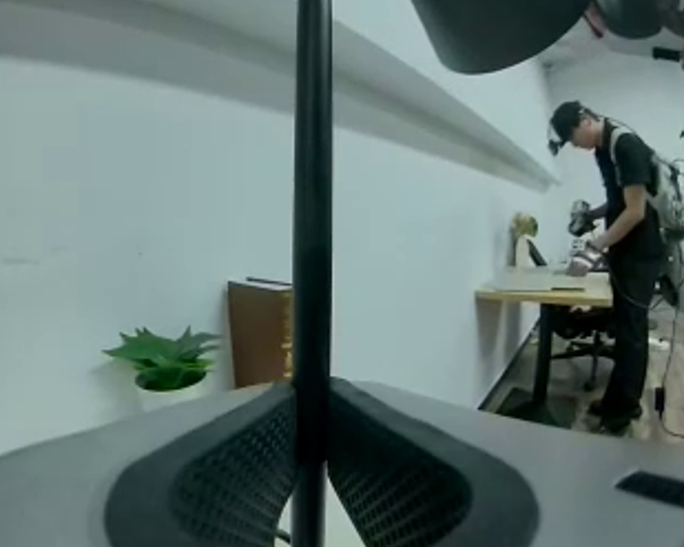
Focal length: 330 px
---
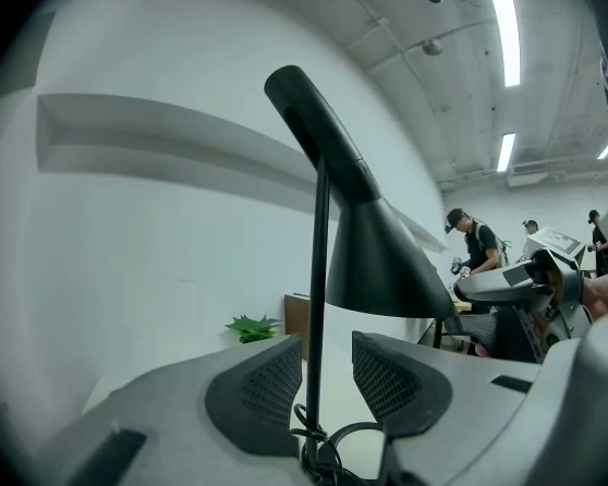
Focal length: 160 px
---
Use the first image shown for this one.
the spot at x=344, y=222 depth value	84 cm
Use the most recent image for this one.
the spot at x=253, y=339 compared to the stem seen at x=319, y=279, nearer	the stem seen at x=319, y=279
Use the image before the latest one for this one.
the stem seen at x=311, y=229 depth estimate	10 cm
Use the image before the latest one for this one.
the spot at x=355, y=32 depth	60 cm
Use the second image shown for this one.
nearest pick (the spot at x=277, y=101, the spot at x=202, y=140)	the spot at x=277, y=101
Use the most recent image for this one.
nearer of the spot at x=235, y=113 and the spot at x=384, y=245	the spot at x=384, y=245
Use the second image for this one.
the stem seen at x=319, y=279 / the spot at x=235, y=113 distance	55 cm
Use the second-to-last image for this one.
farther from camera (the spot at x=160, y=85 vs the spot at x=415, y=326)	the spot at x=415, y=326
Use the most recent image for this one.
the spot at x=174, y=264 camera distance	42 cm
